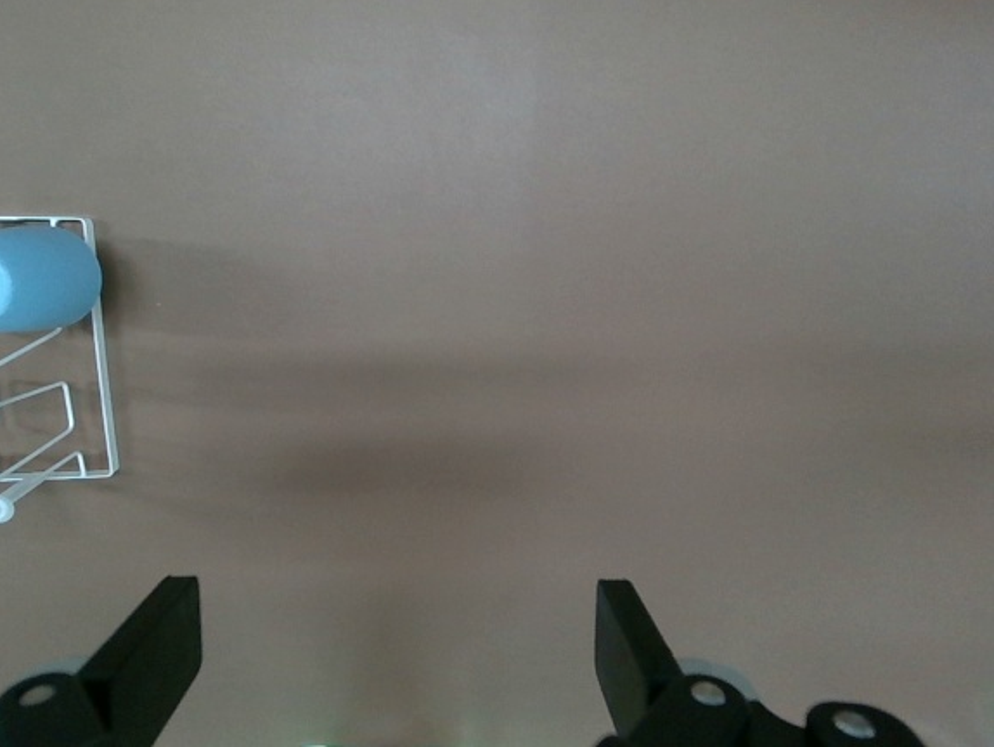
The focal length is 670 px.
> What's the left-right separation from the fingertips to the light-blue cup?
A: right: 26.4 cm B: left: 26.4 cm
B: left: 26.4 cm
> Compute the up-down displacement of the light-blue cup from the gripper's pointing axis in the gripper's frame.
A: down: 7.8 cm B: up: 7.8 cm
B: up: 7.8 cm
> Would the light-blue cup remain out ahead of the end effector after it moves 40 cm forward?
A: No B: Yes
A: No
